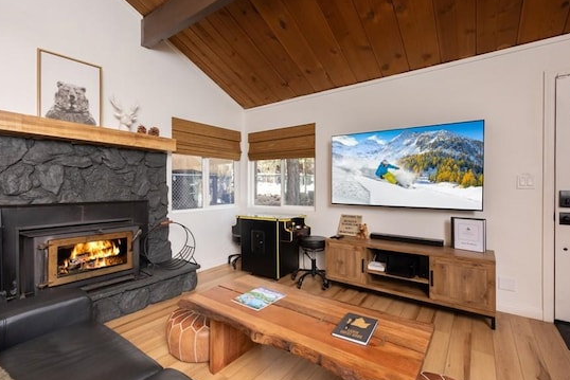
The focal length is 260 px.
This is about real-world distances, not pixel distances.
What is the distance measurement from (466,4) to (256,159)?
2.88m

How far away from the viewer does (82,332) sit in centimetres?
138

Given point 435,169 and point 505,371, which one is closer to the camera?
point 505,371

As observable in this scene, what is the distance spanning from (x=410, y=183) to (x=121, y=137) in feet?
9.40

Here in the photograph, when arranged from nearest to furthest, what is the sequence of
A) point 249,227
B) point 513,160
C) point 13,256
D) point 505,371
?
point 505,371
point 13,256
point 513,160
point 249,227

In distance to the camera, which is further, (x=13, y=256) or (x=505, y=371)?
(x=13, y=256)

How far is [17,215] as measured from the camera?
6.77ft

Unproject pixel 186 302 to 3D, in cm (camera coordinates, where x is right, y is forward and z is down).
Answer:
(-62, 166, 70)

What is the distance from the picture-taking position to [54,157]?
7.31 feet

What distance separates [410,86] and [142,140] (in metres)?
2.85

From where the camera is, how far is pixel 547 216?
2270mm

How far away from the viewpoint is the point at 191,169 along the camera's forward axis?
3476mm

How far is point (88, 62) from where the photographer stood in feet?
8.10

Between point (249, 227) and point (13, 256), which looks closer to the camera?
point (13, 256)

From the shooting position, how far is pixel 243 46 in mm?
2958

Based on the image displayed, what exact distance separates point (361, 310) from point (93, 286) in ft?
7.13

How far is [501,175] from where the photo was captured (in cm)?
244

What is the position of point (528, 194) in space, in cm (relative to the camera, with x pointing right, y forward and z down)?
(211, 234, 3)

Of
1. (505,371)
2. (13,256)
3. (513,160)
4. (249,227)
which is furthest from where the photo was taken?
(249,227)

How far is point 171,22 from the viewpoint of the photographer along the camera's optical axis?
2.56 meters

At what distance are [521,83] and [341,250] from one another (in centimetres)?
222

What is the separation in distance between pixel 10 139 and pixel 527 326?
4374 millimetres

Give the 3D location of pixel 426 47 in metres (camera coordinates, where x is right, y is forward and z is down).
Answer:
(1.34, 2.52, -1.36)
